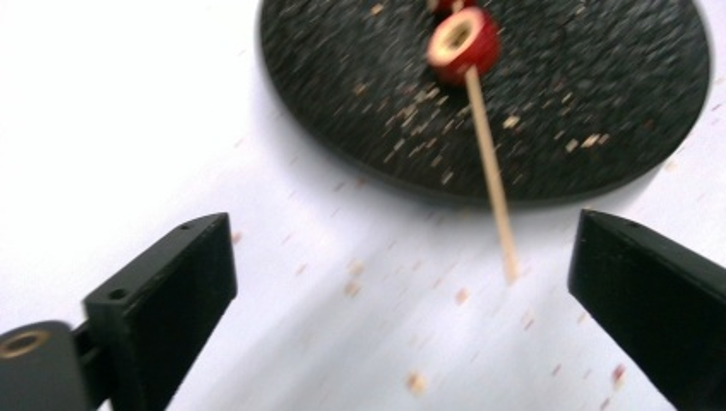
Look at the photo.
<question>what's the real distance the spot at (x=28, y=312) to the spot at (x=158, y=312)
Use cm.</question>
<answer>It comes to 13.0 cm.</answer>
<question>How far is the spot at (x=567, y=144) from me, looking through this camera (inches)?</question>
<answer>Estimated at 6.1 in.</answer>
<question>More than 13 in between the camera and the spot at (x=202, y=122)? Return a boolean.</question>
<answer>false</answer>
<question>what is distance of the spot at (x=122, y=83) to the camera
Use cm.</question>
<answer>Roughly 19.2 cm from the viewpoint.</answer>
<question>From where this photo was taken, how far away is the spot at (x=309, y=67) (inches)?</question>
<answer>The camera is 6.7 in from the spot at (x=309, y=67).</answer>
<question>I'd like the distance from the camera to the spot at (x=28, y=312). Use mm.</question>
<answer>Estimated at 147 mm.</answer>
